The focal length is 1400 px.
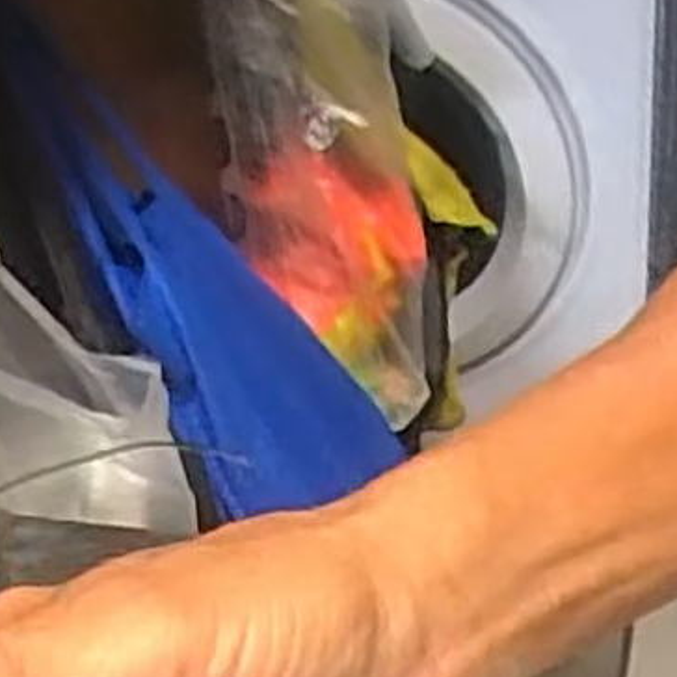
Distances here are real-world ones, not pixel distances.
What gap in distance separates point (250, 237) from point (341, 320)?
0.093m

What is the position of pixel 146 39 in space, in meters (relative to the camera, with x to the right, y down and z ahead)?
(-0.127, -0.197, 0.922)

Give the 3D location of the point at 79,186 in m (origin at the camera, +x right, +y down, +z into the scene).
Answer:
(-0.129, -0.075, 0.689)

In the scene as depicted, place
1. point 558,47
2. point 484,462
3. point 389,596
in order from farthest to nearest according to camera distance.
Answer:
point 558,47
point 484,462
point 389,596

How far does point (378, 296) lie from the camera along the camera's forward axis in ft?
3.398

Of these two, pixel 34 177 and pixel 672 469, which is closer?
pixel 672 469

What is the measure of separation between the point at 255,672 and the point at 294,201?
80.2 centimetres

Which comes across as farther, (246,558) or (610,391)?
(610,391)

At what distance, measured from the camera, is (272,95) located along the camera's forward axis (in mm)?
1010

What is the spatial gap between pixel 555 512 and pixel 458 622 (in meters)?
0.035

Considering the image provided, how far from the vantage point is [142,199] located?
75.5cm

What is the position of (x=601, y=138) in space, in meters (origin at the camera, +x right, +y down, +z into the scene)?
(0.265, -0.202, 1.433)

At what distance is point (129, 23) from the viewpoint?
0.904 m

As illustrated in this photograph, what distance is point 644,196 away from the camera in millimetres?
1434

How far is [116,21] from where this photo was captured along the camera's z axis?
0.892 metres

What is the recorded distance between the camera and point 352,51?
1.010 meters

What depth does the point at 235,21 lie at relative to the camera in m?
0.976

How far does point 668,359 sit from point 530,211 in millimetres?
1119

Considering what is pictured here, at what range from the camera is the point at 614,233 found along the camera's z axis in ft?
4.745

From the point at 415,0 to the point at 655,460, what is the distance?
1.080 metres

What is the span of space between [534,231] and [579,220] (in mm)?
48

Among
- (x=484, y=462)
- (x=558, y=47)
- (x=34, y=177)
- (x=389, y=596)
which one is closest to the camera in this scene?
(x=389, y=596)

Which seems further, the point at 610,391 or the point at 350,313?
the point at 350,313
